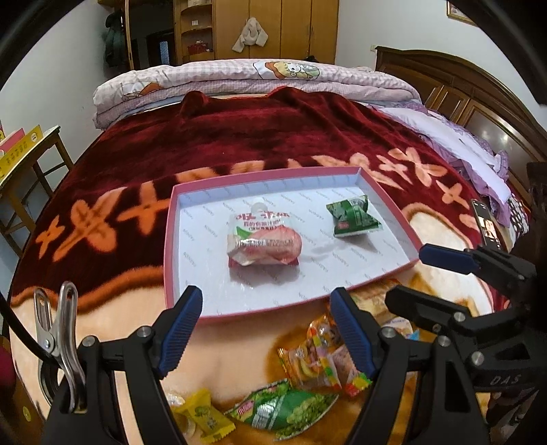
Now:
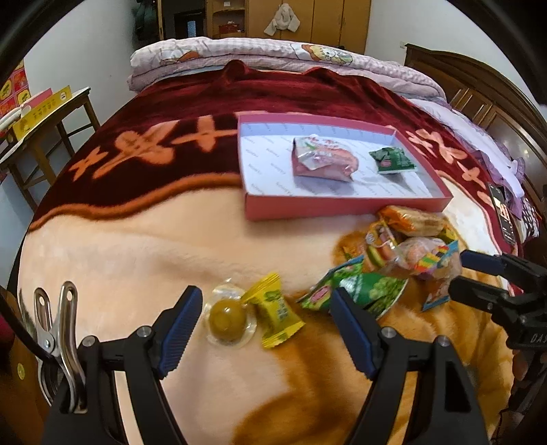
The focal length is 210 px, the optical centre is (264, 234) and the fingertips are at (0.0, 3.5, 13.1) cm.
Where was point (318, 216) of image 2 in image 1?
[253, 317]
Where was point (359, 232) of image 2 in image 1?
[301, 327]
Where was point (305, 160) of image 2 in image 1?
[234, 255]
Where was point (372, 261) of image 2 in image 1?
[302, 373]
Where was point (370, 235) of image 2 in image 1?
[301, 350]
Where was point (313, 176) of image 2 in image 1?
[250, 264]
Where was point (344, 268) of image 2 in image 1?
[267, 389]
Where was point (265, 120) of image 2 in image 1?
[203, 186]
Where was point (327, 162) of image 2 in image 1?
[261, 253]
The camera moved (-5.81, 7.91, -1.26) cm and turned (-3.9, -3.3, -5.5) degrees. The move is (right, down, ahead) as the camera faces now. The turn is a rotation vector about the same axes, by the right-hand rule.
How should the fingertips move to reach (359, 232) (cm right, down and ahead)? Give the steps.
Match in image 1: (301, 327)
Lens distortion: too large to triangulate
Estimated depth ≈ 19.2 cm
Right of the camera ≈ 9.4 cm
Down from the camera ≈ -0.2 cm
Offset = (right, down, depth) − fingertips = (9.4, -0.2, 19.2) − (0.0, 3.5, 13.1) = (9.4, -3.7, 6.1) cm
Would the fingertips close on that exact spot? no
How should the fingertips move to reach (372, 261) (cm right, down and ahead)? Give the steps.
Match in image 1: (302, 373)
Lens distortion: too large to triangulate
Estimated depth ≈ 14.9 cm
Right of the camera ≈ 8.5 cm
Down from the camera ≈ 2.1 cm
Offset = (right, down, depth) − fingertips = (8.5, 2.1, 14.9) − (0.0, 3.5, 13.1) = (8.5, -1.4, 1.8) cm
Would the fingertips close on that exact spot? no
